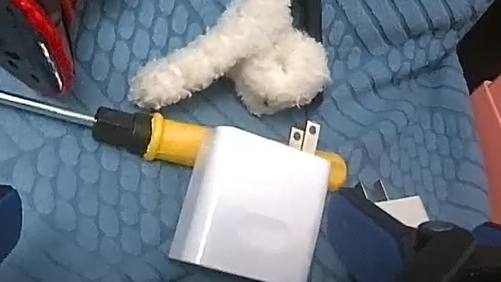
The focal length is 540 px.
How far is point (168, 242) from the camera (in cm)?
20.4
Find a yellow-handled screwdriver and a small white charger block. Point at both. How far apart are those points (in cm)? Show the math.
Yellow-handled screwdriver: at (146, 134), depth ≈ 22.0 cm
Small white charger block: at (254, 200), depth ≈ 19.2 cm
Difference in the image plane ≈ 4.6 cm
Depth difference = 22.0 − 19.2 = 2.8 cm
Distance = √(difference in the image plane² + depth difference²) = √(4.6² + 2.8²) = 5.4 cm
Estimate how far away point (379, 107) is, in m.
0.29
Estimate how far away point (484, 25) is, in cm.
30.2
